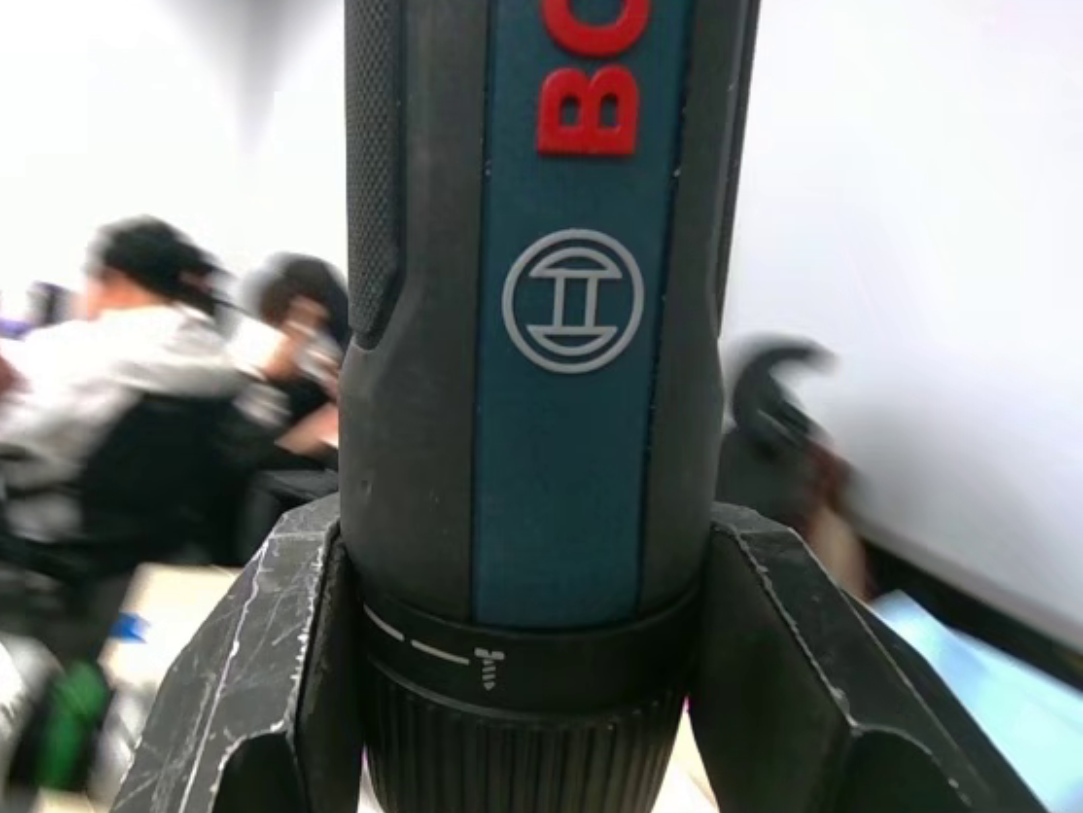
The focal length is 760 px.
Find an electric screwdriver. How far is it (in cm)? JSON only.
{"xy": [545, 113], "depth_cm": 5.9}
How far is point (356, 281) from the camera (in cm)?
6.7
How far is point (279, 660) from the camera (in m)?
0.06
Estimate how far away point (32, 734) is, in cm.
30.4
